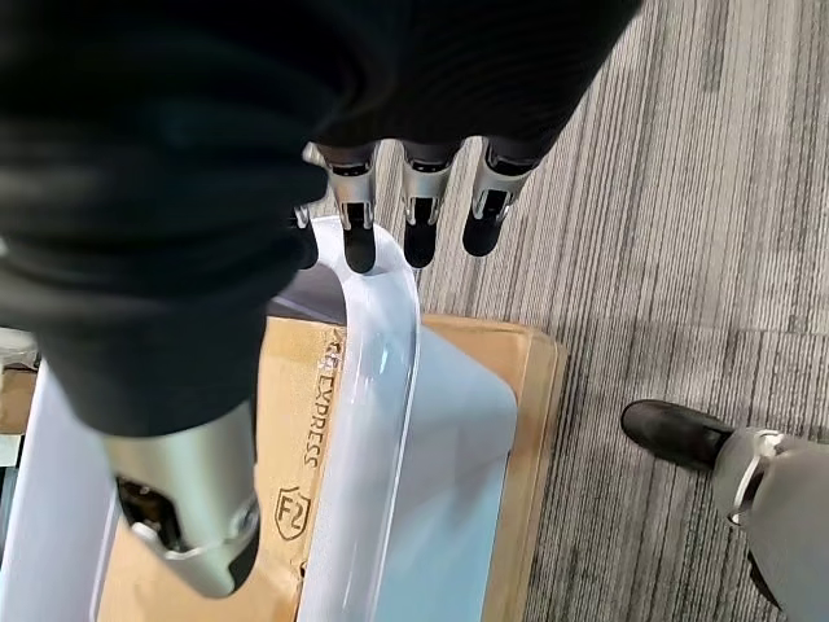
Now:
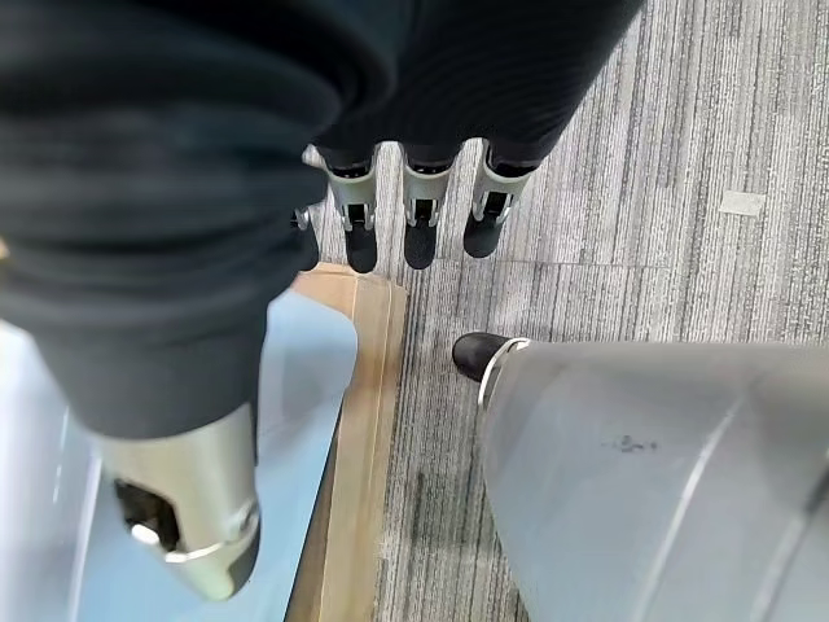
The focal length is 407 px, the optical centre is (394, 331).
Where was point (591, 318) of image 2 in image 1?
[805, 395]
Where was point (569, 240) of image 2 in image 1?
[774, 305]
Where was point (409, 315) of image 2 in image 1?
[569, 376]
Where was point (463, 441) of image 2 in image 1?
[630, 521]
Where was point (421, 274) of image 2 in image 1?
[585, 333]
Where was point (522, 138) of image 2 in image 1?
on the gripper
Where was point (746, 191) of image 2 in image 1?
out of view
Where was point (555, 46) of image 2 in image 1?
on the gripper
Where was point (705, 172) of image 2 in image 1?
out of view
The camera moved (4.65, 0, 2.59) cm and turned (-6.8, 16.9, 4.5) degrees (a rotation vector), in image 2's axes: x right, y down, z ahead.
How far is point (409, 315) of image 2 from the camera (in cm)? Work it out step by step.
Same point in image 1: (569, 376)
Lens distortion: small
With the camera's turn undone = (569, 376) rotated by (6.8, -16.9, -4.5) degrees = (440, 317)
Shift in x = 440 - 409 = 31 px
Pixels from centre = 440 - 394 = 46 px
Depth = (focal length * move right - pixels from centre * move ahead) / shift = (407 * 4.65 - 46 * 2.59) / 31 = (1892.55 - 119.14) / 31 = 1773.41 / 31 = 57.2 cm
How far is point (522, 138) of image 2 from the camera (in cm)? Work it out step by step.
Same point in image 1: it moves with the camera, so can't triangulate
Depth by eye: about 8.9 cm
